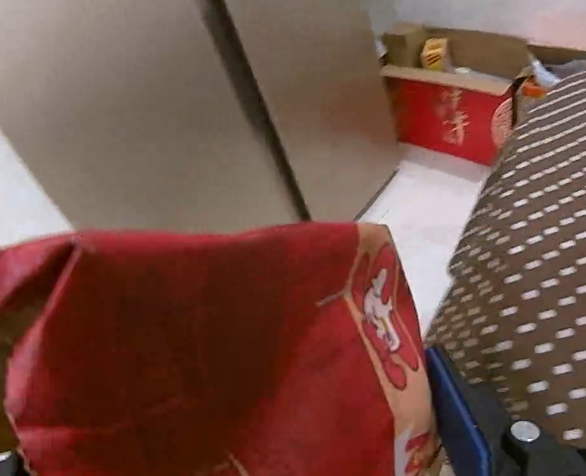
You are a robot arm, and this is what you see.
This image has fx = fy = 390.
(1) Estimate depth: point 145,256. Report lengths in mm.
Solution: Maybe 54mm.
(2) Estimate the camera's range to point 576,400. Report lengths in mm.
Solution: Approximately 107mm.
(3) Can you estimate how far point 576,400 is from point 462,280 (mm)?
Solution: Looks like 91mm.
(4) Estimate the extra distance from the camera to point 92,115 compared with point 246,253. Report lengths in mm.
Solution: My estimate is 502mm.
